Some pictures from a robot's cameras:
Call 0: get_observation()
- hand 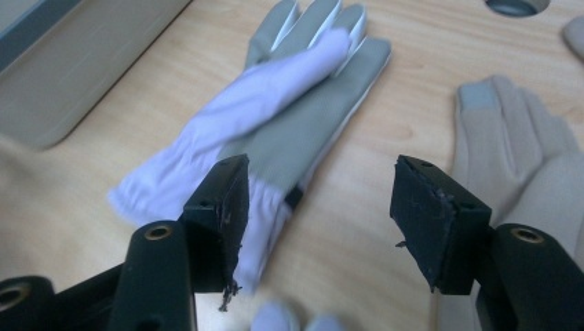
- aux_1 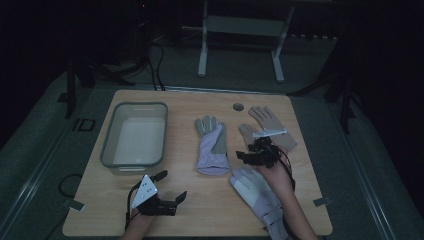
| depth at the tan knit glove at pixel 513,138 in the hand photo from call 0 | 7.5 inches. |
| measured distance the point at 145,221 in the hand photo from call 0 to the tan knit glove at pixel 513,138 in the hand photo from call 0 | 9.5 inches. |
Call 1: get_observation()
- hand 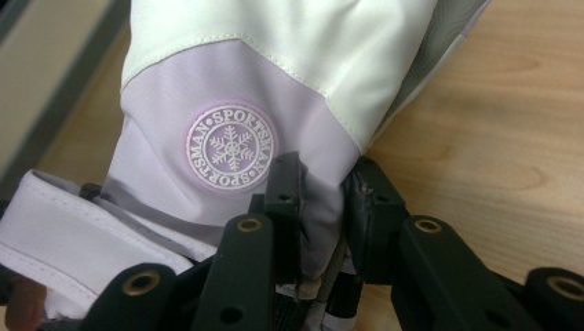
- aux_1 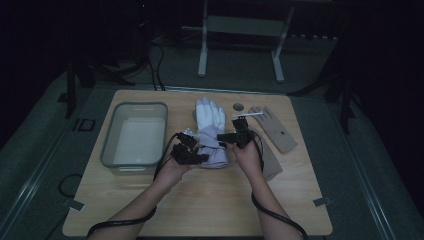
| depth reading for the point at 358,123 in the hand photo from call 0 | 9.0 inches. |
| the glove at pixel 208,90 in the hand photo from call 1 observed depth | 3.4 inches. |
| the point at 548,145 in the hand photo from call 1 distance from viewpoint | 5.8 inches. |
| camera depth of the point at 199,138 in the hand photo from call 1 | 3.5 inches. |
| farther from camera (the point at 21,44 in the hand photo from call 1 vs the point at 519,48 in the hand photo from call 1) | The point at 21,44 in the hand photo from call 1. |
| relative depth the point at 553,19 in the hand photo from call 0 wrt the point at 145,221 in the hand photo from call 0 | 2.1 inches. |
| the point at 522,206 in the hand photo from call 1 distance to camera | 5.6 inches. |
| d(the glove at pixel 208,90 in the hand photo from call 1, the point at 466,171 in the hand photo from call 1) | 5.5 inches. |
